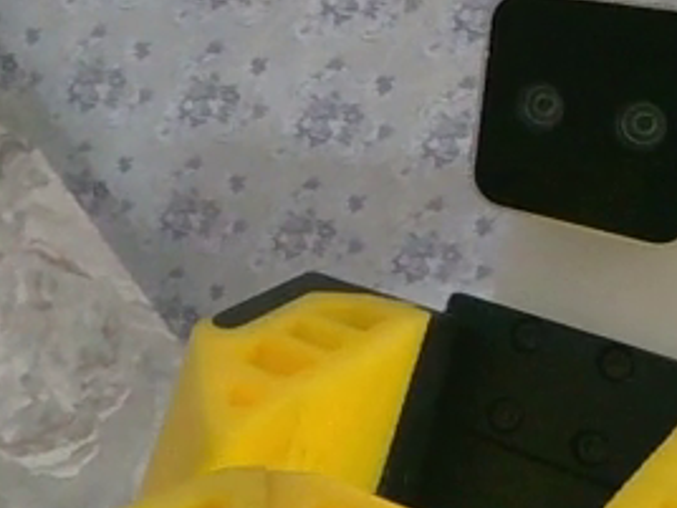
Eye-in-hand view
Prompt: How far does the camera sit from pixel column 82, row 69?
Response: about 704 mm

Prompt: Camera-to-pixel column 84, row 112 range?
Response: about 715 mm

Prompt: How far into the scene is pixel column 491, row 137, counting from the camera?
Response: about 188 mm

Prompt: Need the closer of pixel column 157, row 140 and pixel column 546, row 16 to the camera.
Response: pixel column 546, row 16

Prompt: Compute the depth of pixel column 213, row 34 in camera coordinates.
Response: about 672 mm

